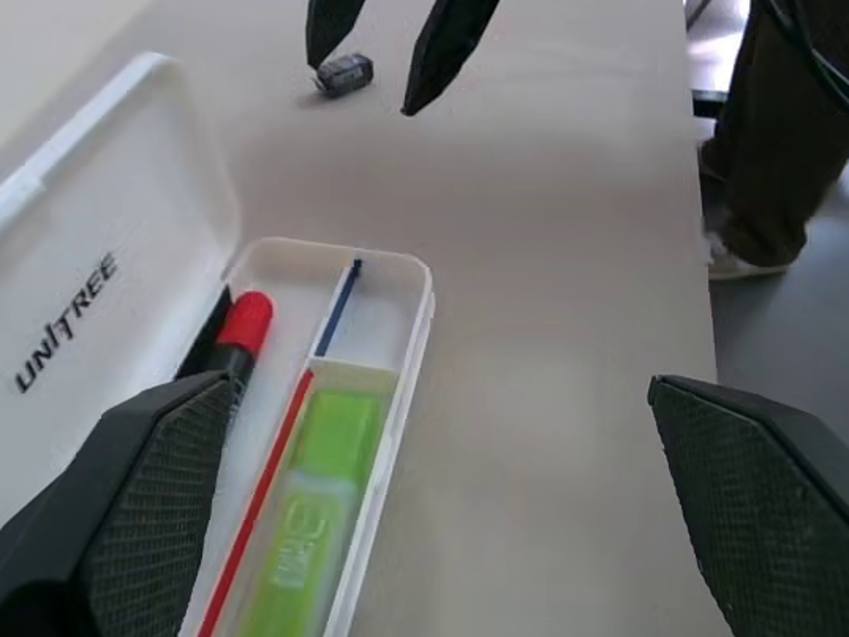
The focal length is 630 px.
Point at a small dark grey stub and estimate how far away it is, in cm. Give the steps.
Position in the image: (347, 75)
Edges: (315, 82), (372, 68)
Span in pixels = √((372 - 315)² + (82 - 68)²) = 59 px
Physical span ≈ 3.7 cm
Distance from the camera = focal length · physical span / span in pixels = 630 · 3.7 / 59 = 39.5 cm
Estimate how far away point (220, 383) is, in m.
0.097
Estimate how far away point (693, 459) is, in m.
0.090
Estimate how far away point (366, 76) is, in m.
0.390
